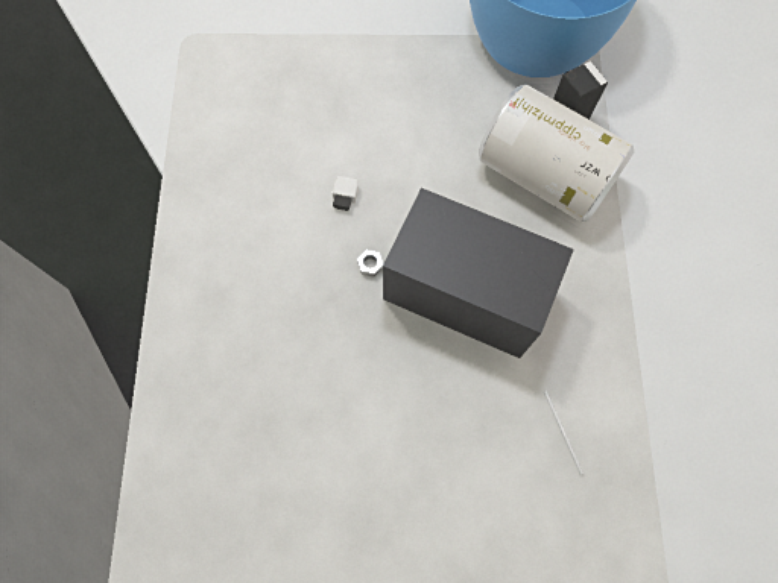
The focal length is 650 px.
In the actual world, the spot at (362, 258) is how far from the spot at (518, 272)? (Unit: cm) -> 14.0 cm
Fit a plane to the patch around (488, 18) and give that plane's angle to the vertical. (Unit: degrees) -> 6 deg
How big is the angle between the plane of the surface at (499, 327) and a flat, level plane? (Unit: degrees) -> 90 deg
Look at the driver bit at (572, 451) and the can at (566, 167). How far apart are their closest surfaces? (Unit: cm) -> 14.5 cm
